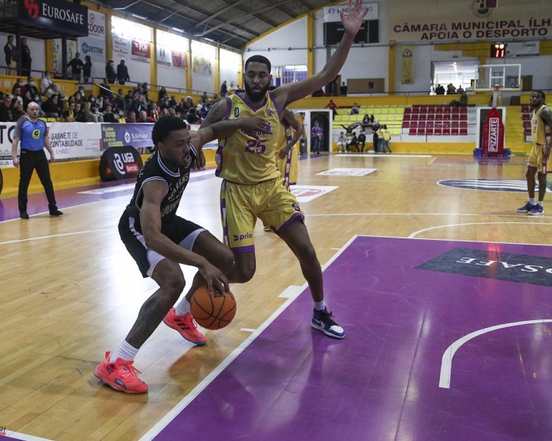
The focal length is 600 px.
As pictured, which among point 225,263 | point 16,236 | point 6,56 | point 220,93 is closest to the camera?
point 225,263

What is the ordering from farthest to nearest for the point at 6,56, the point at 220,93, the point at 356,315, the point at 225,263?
1. the point at 220,93
2. the point at 6,56
3. the point at 356,315
4. the point at 225,263

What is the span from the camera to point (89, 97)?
19.2 meters

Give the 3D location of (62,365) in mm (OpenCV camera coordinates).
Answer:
(-1290, 877, 3604)

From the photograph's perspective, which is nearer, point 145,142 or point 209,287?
point 209,287

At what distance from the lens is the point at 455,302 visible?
474 cm

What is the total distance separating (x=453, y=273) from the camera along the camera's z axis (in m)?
5.66

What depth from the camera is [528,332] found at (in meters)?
4.07

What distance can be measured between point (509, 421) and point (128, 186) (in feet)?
38.6

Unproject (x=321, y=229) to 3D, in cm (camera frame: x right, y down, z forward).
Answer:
(63, 12, 819)

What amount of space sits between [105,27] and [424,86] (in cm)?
1909

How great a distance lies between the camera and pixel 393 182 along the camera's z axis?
14540mm

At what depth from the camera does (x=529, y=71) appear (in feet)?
113

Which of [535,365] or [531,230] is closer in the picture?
[535,365]

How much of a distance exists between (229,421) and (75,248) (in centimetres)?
472

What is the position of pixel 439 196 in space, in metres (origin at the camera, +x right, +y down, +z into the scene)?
(3.19, -0.47, 11.63)

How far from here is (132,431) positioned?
2.79 m

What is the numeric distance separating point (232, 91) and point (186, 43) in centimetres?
3137

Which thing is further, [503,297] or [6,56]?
[6,56]

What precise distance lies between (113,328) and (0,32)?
2161 cm

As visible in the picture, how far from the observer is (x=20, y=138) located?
9.00m

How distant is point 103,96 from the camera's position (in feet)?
69.5

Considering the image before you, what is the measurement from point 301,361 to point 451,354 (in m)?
0.93
